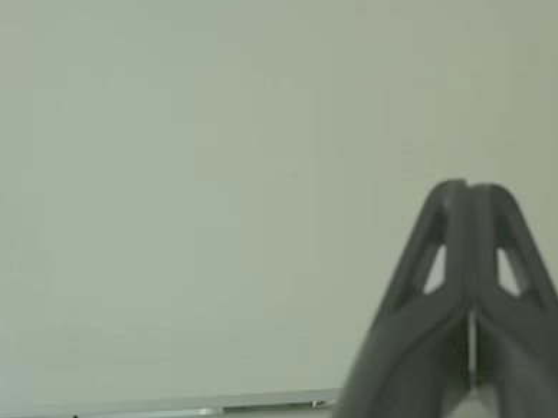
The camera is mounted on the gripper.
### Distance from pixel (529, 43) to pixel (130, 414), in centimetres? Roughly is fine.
Roughly 72 cm.

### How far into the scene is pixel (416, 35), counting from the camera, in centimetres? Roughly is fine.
It's 68 cm away.

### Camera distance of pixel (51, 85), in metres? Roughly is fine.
Its depth is about 0.75 m.

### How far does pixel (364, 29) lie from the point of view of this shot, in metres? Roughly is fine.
0.69 m or so.

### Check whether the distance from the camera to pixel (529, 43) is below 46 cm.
No.

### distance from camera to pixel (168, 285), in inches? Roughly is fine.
Its depth is about 35 in.

